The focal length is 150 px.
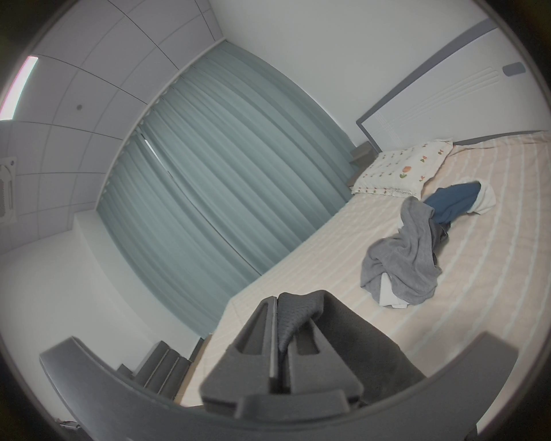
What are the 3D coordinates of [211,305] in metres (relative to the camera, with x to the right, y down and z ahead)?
(-0.844, 1.124, 1.728)

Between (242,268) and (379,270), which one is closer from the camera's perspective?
(379,270)

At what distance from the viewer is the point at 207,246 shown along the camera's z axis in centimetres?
158.1

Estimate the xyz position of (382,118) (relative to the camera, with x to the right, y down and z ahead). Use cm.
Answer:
(75.8, -72.3, 77.8)

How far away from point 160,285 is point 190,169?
167.2 cm

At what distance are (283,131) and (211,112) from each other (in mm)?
829

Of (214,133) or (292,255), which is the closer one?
(292,255)

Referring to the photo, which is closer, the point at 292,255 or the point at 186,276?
the point at 292,255

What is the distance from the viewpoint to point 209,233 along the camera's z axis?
155.5 cm

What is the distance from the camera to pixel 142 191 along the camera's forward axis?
150.0 centimetres

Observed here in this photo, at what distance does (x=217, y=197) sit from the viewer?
1.487 m

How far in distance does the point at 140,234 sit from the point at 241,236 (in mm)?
1482

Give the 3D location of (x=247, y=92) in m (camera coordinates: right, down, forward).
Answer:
(-0.296, -1.390, 1.291)

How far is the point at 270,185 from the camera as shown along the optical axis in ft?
4.766

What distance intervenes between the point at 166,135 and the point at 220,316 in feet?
7.927

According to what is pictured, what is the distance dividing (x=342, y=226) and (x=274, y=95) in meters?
1.497

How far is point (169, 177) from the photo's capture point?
4.798ft

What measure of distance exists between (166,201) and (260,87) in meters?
1.683

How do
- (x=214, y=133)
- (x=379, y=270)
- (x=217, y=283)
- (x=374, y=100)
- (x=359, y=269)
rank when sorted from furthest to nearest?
(x=217, y=283), (x=214, y=133), (x=374, y=100), (x=359, y=269), (x=379, y=270)

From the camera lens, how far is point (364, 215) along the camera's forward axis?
0.796 m

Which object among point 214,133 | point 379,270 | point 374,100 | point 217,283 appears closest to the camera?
point 379,270

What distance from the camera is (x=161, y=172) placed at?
1.456 metres

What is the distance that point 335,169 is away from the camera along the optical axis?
4.777 feet
